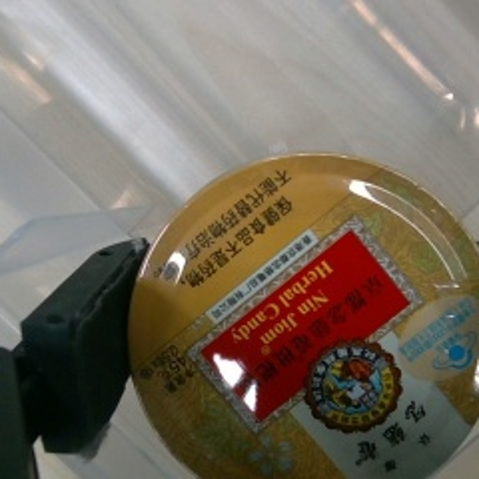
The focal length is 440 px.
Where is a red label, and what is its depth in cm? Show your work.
Pixel: (336, 302)
Endpoints: (228, 388), (380, 266)
Apparent span = √((380 − 228)² + (388 − 266)²) = 195 px
Physical span ≈ 3.1 cm
Depth = focal length × physical span / apparent span = 440 × 3.1 / 195 = 7.0 cm
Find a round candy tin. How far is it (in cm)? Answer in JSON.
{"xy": [316, 334], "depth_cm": 6.9}
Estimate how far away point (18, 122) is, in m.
0.173
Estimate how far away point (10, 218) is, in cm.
17.8
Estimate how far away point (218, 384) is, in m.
0.070
